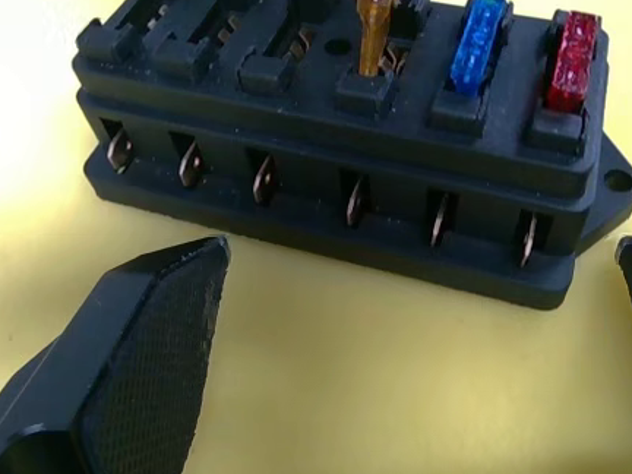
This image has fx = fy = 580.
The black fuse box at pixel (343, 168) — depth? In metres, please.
The camera is 0.099 m from the black fuse box at pixel (343, 168).
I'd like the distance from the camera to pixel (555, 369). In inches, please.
Estimated at 3.7 in.
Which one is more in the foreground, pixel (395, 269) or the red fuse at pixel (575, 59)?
That's the red fuse at pixel (575, 59).
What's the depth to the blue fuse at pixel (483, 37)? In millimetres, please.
About 91 mm from the camera.
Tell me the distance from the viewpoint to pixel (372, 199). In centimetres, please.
It's about 10.3 cm away.
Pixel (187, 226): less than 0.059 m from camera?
no
